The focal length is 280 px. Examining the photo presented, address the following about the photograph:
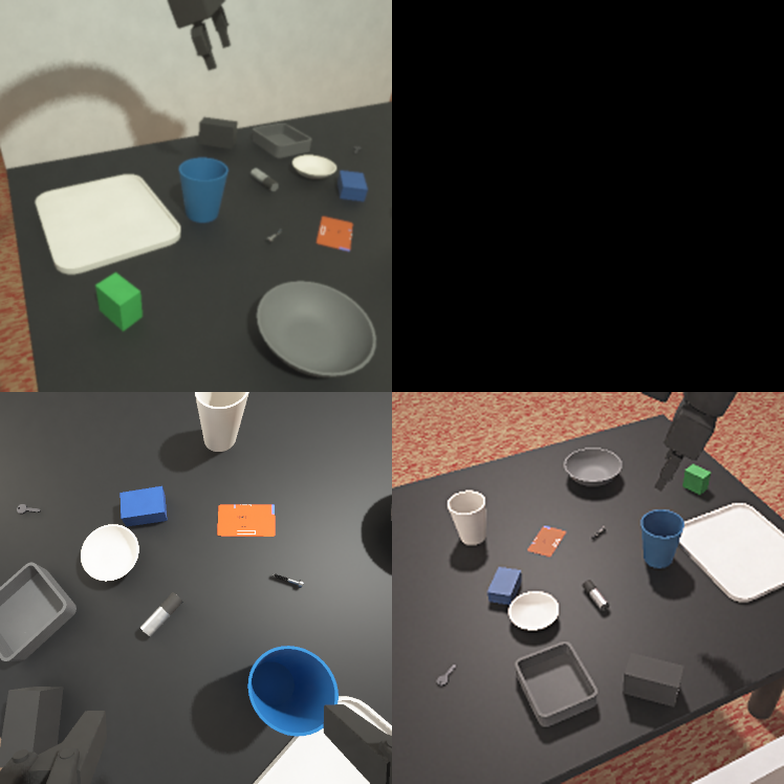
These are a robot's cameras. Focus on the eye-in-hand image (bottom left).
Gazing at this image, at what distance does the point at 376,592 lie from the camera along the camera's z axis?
402 millimetres

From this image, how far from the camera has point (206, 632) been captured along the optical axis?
398mm

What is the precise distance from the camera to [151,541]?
1.440 feet

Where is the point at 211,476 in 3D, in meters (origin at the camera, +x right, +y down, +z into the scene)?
(0.023, -0.186, 0.464)

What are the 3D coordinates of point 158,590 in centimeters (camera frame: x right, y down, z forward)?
(-5.8, 0.4, 41.7)

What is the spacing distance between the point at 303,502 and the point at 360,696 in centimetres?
28.1

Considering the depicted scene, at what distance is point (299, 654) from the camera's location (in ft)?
1.011

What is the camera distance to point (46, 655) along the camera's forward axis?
399 mm

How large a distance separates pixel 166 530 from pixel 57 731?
0.337 metres

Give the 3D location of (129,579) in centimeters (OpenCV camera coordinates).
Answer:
(-10.6, -1.4, 42.4)

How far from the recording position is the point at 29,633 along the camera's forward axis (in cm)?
40.6

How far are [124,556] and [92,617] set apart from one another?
4.34 inches

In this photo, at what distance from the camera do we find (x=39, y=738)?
0.326 meters

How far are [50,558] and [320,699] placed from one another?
1.425 feet

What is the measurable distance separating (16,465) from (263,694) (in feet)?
1.916

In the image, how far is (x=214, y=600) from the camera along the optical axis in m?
0.409

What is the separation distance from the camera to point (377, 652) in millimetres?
382
